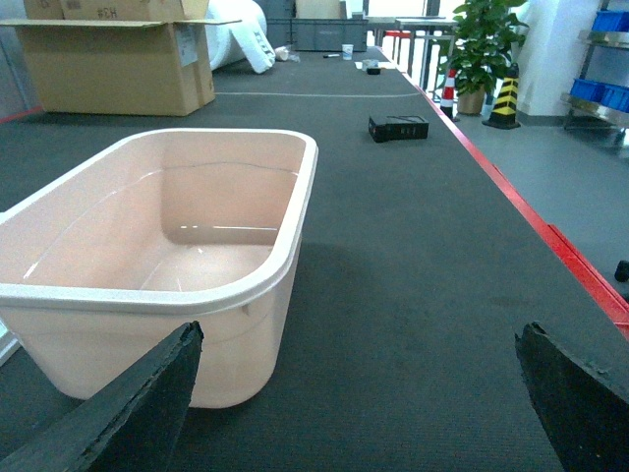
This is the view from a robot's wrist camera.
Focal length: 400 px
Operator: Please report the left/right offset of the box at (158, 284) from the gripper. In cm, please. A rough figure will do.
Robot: Probably 21 cm left.
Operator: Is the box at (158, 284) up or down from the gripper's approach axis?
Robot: The gripper should go down.
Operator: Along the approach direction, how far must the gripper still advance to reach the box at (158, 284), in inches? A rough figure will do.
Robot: 12 in or so.
